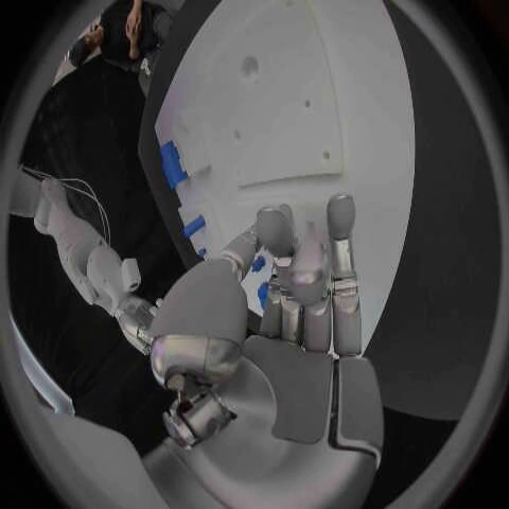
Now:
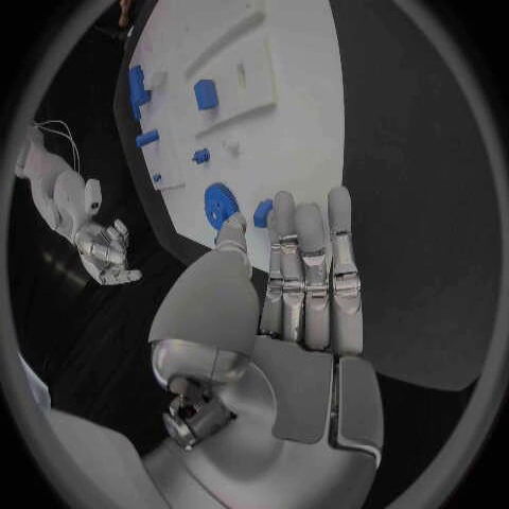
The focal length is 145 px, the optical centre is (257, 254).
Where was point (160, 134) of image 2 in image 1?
[206, 220]
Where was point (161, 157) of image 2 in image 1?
[209, 240]
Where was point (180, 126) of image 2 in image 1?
[232, 225]
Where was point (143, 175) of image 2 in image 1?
[178, 228]
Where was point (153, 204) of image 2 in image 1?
[189, 254]
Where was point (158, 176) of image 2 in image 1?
[204, 252]
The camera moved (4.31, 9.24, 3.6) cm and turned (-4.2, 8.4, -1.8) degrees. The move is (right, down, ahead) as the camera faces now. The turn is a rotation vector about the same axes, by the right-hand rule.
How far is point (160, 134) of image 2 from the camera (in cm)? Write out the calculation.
Match in image 1: (206, 220)
Lens distortion: too large to triangulate
Depth ≈ 16.6 cm
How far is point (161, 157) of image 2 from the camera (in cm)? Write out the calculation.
Match in image 1: (209, 240)
Lens distortion: too large to triangulate
Depth ≈ 19.5 cm
